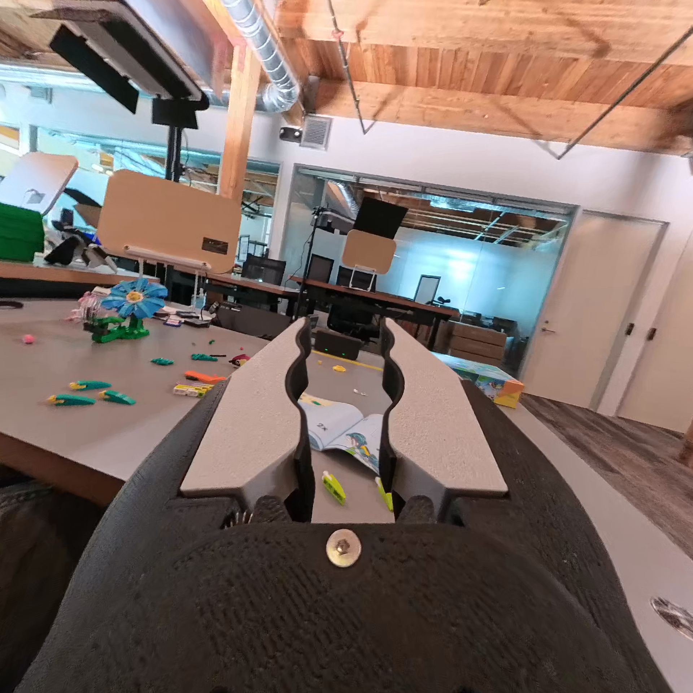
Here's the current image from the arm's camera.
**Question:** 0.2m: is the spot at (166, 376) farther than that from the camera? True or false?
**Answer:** true

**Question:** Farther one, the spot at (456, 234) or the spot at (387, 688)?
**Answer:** the spot at (456, 234)

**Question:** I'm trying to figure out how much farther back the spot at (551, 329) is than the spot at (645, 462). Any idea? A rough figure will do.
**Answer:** approx. 1.4m

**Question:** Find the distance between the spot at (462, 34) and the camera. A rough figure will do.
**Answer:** approx. 2.4m

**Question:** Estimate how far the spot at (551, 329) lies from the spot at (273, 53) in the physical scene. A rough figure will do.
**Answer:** approx. 4.3m

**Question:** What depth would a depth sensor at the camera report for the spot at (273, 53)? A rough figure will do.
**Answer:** approx. 2.5m

